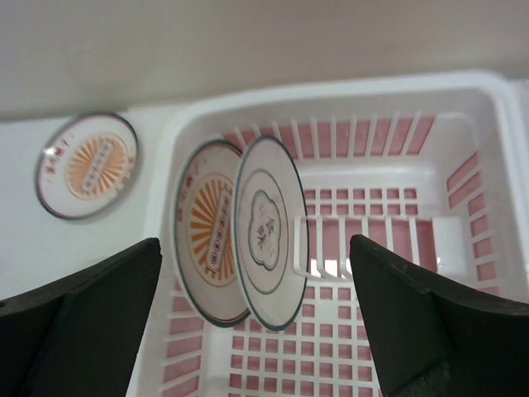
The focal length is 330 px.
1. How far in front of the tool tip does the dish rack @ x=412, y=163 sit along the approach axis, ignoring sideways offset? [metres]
0.202 metres
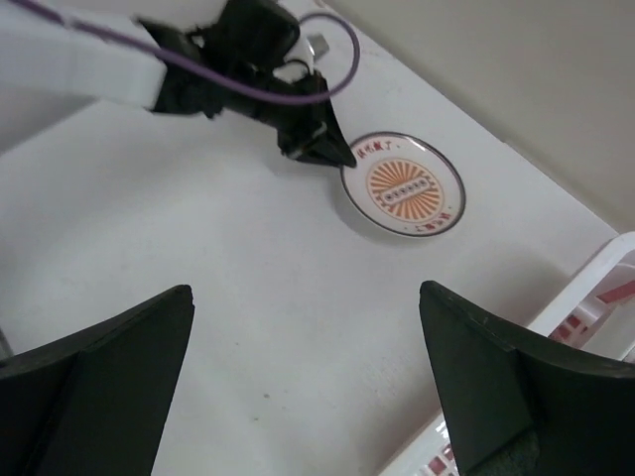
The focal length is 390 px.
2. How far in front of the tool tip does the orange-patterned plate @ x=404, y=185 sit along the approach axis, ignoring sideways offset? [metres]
0.329 metres
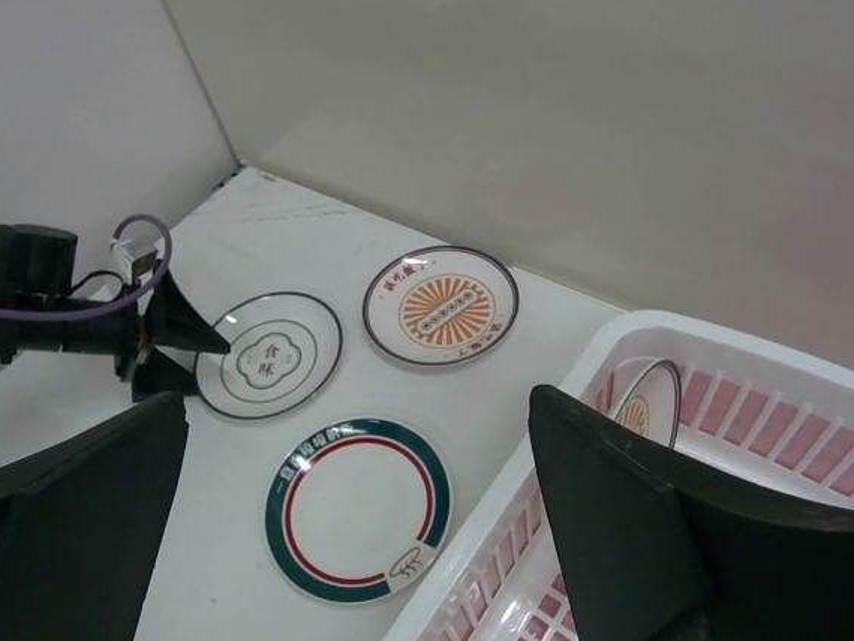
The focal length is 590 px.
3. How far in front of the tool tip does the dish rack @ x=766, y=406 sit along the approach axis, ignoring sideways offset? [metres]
0.156 metres
